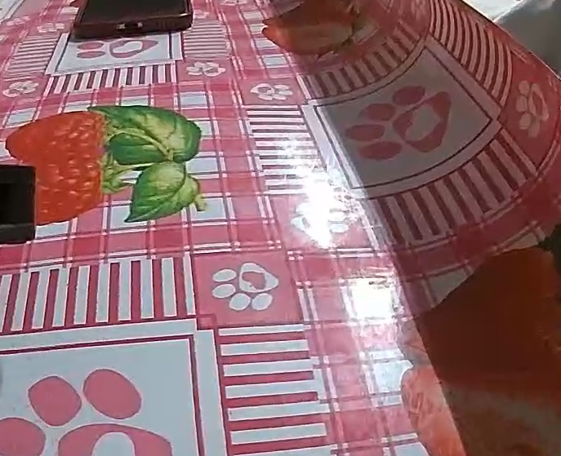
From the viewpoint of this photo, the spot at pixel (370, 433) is 4.6 inches away.
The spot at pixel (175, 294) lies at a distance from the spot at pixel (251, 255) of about 1.1 inches.
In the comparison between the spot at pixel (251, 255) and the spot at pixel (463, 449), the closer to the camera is the spot at pixel (463, 449).
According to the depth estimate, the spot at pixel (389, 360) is 5.3 inches from the camera.
